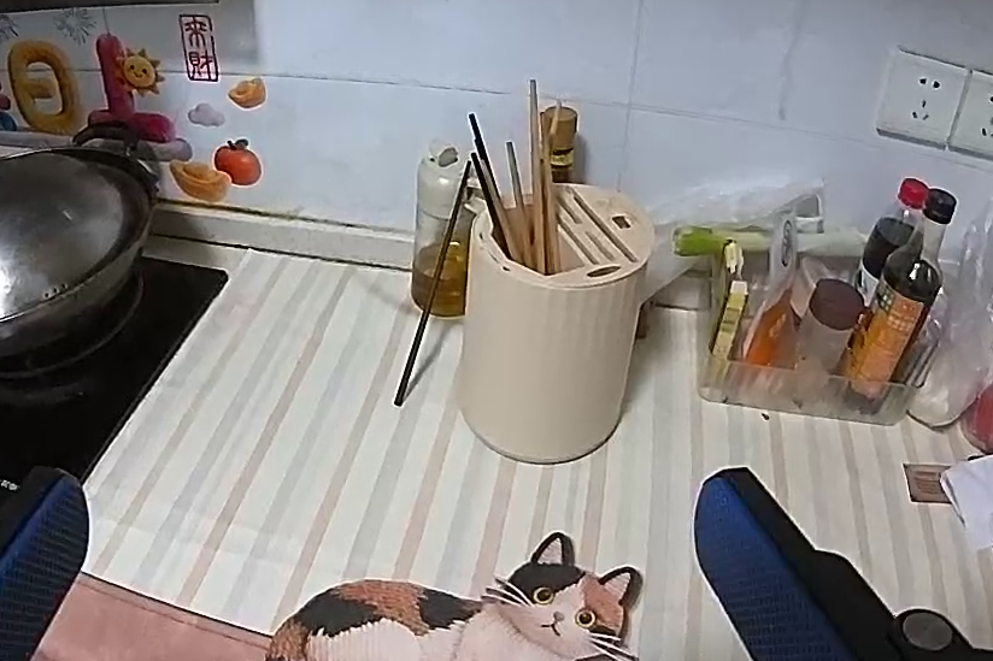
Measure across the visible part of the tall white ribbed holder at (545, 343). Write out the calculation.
Real span ≈ 24.1 cm
Edges: (531, 460), (570, 185)
Span in the image = √((570 − 531)² + (460 − 185)²) = 278 px
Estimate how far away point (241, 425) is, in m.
0.678
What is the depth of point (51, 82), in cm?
86.7
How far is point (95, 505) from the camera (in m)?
0.598
